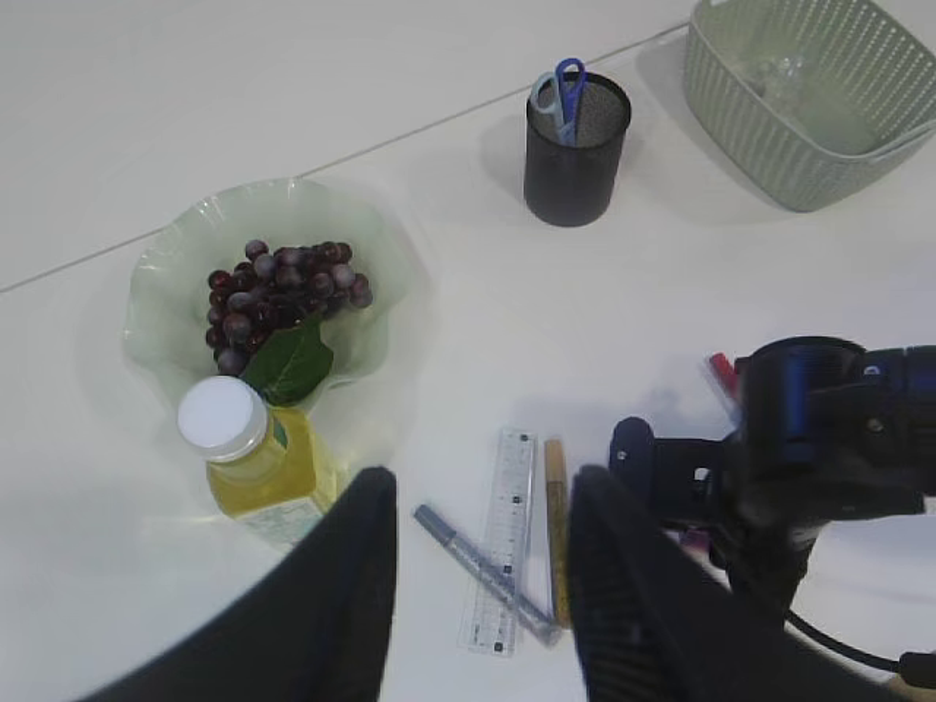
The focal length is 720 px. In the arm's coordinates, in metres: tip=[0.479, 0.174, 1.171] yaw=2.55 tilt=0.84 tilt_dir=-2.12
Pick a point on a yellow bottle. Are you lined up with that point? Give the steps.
Yellow bottle: pixel (249, 461)
Spot straight below the gripper: (495, 655)
Offset right in the image ≈ -0.126 m
Offset up in the image ≈ 0.080 m
Image right, in the arm's axes = (cos(yaw), sin(yaw)) = (cos(2.55), sin(2.55)) = (-0.830, 0.558)
Image up, in the arm's axes = (-sin(yaw), cos(yaw)) = (-0.558, -0.830)
Move = offset right * image right + offset up * image up = -0.126 * (-0.830, 0.558) + 0.080 * (-0.558, -0.830) = (0.060, -0.137) m
Target = tip + move = (0.479, 0.174) + (0.060, -0.137) = (0.539, 0.037) m
Length of the move = sqrt(0.060^2 + (-0.137)^2) = 0.150 m
Lined up (within 0.02 m)? 0.150 >= 0.02, so no
